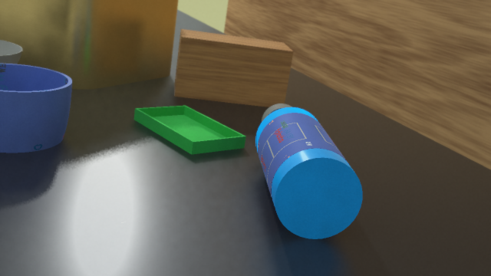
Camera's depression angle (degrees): 17
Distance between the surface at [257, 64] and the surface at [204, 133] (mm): 134
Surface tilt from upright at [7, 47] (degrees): 16
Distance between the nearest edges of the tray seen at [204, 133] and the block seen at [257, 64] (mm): 66
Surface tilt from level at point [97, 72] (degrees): 90
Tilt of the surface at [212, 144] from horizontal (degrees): 89
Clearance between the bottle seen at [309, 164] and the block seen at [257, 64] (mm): 137
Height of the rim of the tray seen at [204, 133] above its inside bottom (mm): 8
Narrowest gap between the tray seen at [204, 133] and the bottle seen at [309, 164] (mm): 14
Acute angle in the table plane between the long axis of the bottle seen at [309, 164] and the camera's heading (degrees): 8
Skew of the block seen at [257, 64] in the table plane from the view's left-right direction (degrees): 7
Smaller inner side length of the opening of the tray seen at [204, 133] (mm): 47
